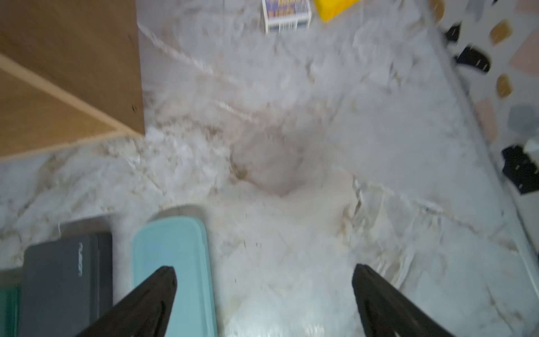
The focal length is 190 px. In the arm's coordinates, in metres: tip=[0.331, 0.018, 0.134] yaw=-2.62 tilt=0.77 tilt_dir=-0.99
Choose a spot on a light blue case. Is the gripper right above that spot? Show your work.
Light blue case: pixel (171, 241)
Spot straight below the gripper: (272, 252)
Gap right in the picture ≈ -0.107 m
Gap up in the picture ≈ 0.008 m
Picture right, in the arm's axes = (cos(yaw), sin(yaw)) = (cos(-2.62), sin(-2.62)) = (-0.867, -0.498)
Picture up, in the arm's axes = (-sin(yaw), cos(yaw)) = (0.498, -0.867)
Move = gap right × picture right + gap up × picture up = -0.107 × (-0.867, -0.498) + 0.008 × (0.498, -0.867) = (0.097, 0.046) m
Goal = tip + move = (0.331, 0.018) + (0.097, 0.046) = (0.428, 0.064) m
Distance to move = √(0.097² + 0.046²) = 0.107 m
Lined up (within 0.02 m)? 0.107 ≥ 0.02, so no
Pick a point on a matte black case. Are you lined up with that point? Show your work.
Matte black case: pixel (66, 289)
Spot straight below the gripper: (272, 252)
Gap right in the picture ≈ -0.197 m
Gap up in the picture ≈ -0.033 m
Picture right, in the arm's axes = (cos(yaw), sin(yaw)) = (cos(-2.62), sin(-2.62)) = (-0.867, -0.498)
Picture up, in the arm's axes = (-sin(yaw), cos(yaw)) = (0.498, -0.867)
Move = gap right × picture right + gap up × picture up = -0.197 × (-0.867, -0.498) + (-0.033) × (0.498, -0.867) = (0.154, 0.127) m
Goal = tip + move = (0.331, 0.018) + (0.154, 0.127) = (0.485, 0.145) m
Distance to move = √(0.154² + 0.127²) = 0.200 m
Lined up (within 0.02 m)? 0.200 ≥ 0.02, so no
